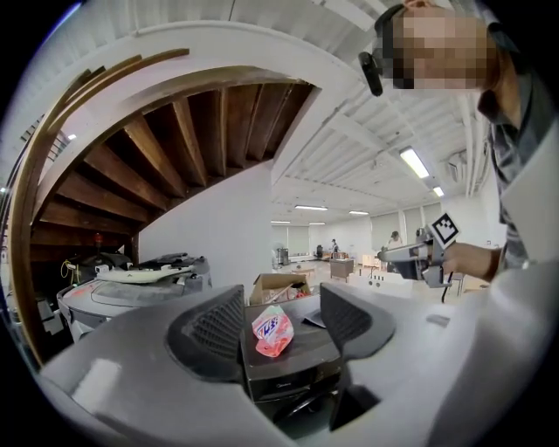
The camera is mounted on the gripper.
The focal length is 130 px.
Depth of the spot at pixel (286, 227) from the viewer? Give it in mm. 6181 millimetres
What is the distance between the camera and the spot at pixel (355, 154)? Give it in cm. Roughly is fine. 183 centimetres
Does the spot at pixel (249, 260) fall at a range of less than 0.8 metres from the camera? no
